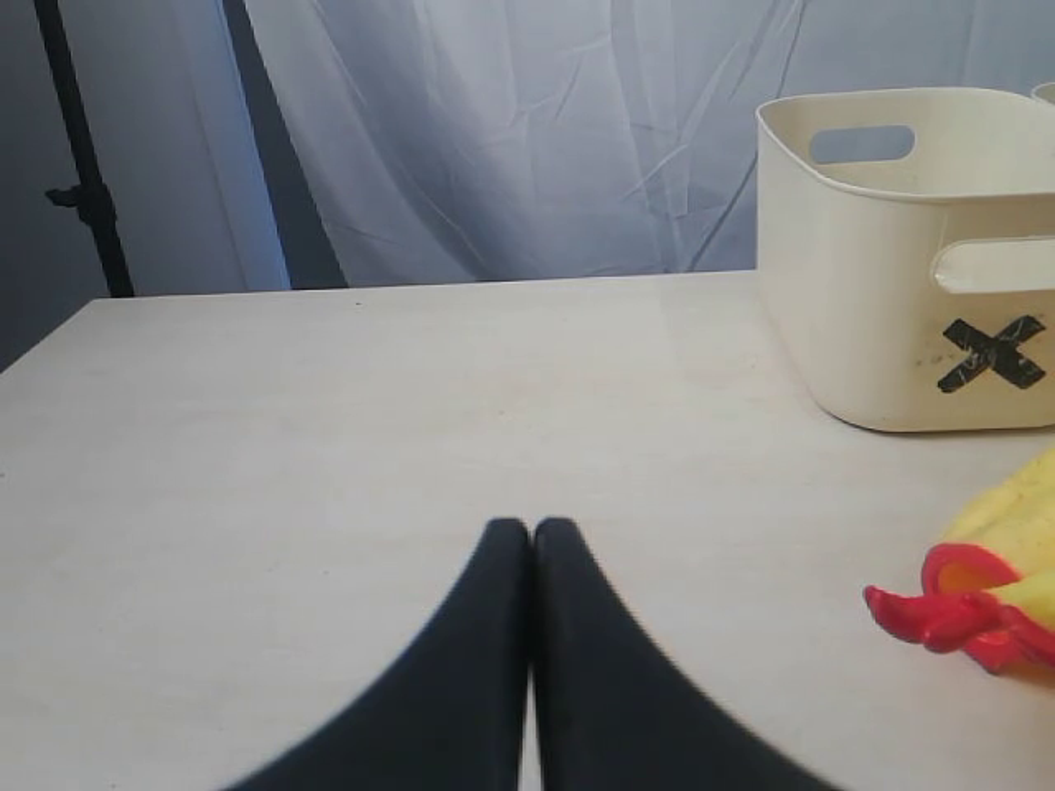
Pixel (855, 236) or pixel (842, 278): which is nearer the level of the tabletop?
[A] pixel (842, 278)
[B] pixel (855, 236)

[A]

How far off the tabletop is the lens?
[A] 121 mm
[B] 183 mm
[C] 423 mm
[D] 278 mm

[D]

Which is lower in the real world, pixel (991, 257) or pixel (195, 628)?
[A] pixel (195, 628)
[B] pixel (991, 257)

[A]

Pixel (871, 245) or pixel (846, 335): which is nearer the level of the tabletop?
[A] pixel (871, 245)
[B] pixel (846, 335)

[B]

